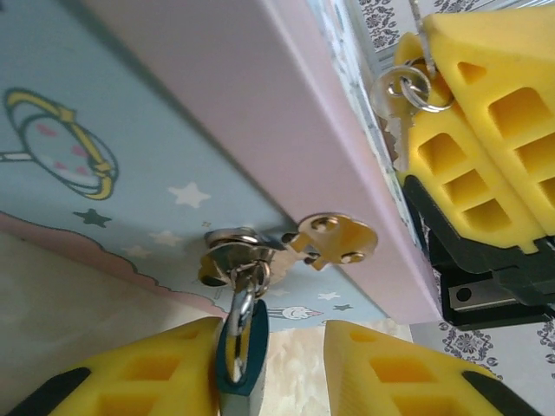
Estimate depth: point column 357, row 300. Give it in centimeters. 10.7
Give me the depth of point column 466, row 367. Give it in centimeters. 6.6
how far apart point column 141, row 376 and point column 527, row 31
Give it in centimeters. 11.5
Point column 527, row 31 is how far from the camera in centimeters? 7.8
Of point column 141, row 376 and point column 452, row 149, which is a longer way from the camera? point column 452, row 149
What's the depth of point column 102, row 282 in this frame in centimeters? 9.0
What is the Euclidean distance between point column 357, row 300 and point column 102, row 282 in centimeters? 7.4
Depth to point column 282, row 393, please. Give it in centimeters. 15.4
